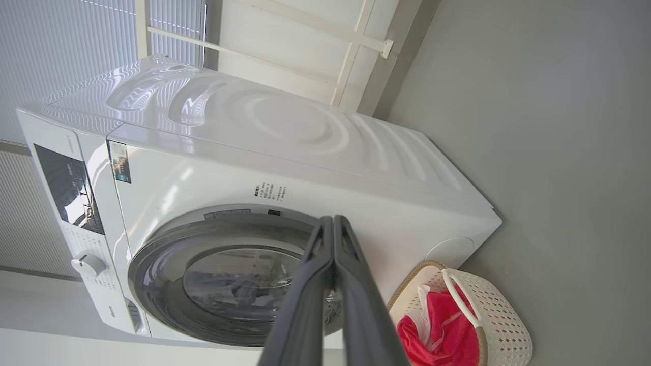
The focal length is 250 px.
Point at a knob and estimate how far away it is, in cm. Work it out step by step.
Pixel: (87, 265)
Edges: (76, 255), (99, 273)
Size in the image = √((99 − 76)² + (273 − 255)²) = 29 px
Real size ≈ 5.6 cm
Distance from the camera = focal length × real size ÷ size in the image = 250 × 5.6 ÷ 29 = 48.3 cm
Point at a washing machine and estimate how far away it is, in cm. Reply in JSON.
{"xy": [285, 153], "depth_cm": 48.2}
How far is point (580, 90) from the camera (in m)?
0.444
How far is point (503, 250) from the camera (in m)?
0.549
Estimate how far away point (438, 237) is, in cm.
49.4
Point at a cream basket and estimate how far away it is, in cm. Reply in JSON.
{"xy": [503, 326], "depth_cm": 39.9}
